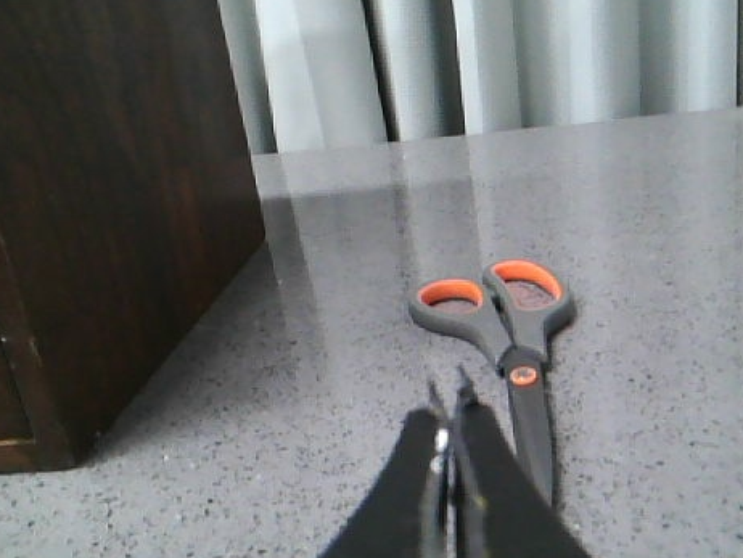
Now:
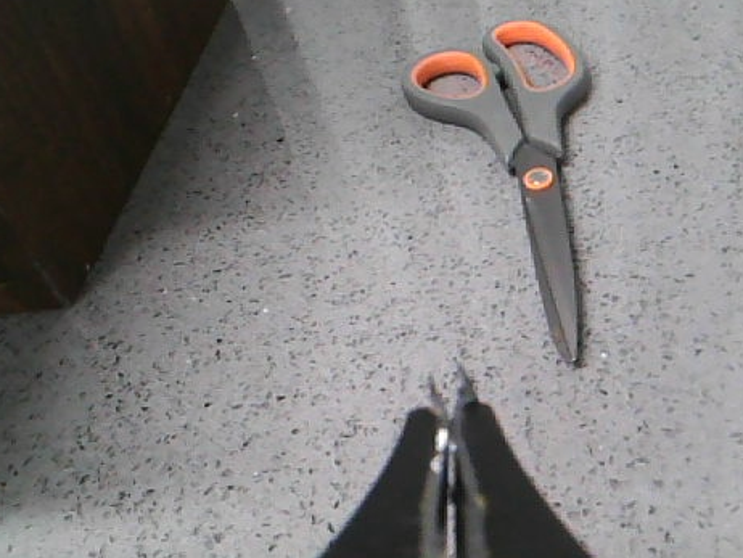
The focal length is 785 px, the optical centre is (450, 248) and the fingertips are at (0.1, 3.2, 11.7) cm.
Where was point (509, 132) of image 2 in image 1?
[499, 338]
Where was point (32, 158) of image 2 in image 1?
[76, 323]
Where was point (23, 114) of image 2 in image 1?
[78, 285]
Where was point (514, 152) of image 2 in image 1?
[503, 355]
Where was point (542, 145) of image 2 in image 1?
[529, 350]
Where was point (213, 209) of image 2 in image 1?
[222, 394]
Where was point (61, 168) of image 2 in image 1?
[98, 338]
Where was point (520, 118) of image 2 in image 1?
[510, 330]
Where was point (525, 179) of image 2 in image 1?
[511, 375]
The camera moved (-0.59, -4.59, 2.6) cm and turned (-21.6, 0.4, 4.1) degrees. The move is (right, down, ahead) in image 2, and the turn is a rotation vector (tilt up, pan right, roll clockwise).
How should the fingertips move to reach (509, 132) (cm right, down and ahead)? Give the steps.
Same point in image 1: (499, 338)
Lens distortion: small
With the camera's turn undone = (499, 338) rotated by (21.6, -0.4, -4.1) degrees = (490, 33)
Shift in y = 33 - 132 = -99 px
Pixels from centre = 33 - 248 = -215 px
Depth = (focal length × move down - pixels from centre × move ahead) / shift = (785 × (-4.59) - (-215) × 2.6) / (-99) = (-3603.15 - (-559)) / (-99) = -3044.15 / (-99) = 30.7 cm
Right of the camera = (x - centre x) × depth / focal length = (509 - 450) × 30.7 / 785 = 2.3 cm
Down from the camera = (y - centre y) × depth / focal length = (132 - 248) × 30.7 / 785 = -4.5 cm
From the fingertips = (right, down, depth) - fingertips = (2.3, -4.5, 30.7) - (0.1, 3.2, 11.7) = (2.2, -7.7, 19.0) cm
Would closing now pinch that exact spot? no
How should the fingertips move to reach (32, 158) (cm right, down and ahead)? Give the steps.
Same point in image 1: (76, 323)
Lens distortion: small
With the camera's turn undone = (76, 323) rotated by (21.6, -0.4, -4.1) degrees = (54, 49)
Shift in y = 49 - 158 = -109 px
Pixels from centre = 49 - 248 = -199 px
Depth = (focal length × move down - pixels from centre × move ahead) / shift = (785 × (-4.59) - (-199) × 2.6) / (-109) = (-3603.15 - (-517.4)) / (-109) = -3085.75 / (-109) = 28.3 cm
Right of the camera ≈ -14.9 cm
Down from the camera ≈ -3.2 cm
From the fingertips = (right, down, depth) - fingertips = (-14.9, -3.2, 28.3) - (0.1, 3.2, 11.7) = (-15.0, -6.4, 16.6) cm
Would closing now pinch that exact spot? no
